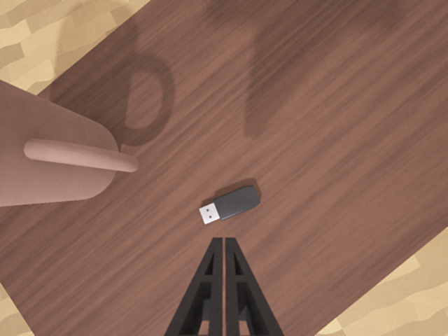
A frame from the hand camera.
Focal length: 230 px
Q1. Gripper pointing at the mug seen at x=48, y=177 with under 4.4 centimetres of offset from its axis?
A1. no

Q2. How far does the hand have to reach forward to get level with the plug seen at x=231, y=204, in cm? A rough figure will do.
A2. around 7 centimetres

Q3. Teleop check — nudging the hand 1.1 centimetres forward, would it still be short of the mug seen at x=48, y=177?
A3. yes

